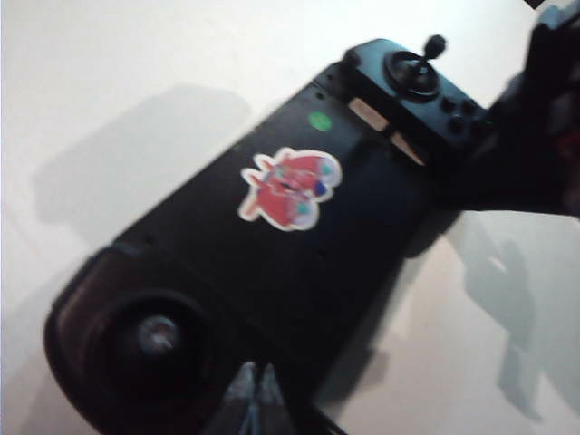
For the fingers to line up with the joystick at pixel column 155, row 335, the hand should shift 3 cm to the left.
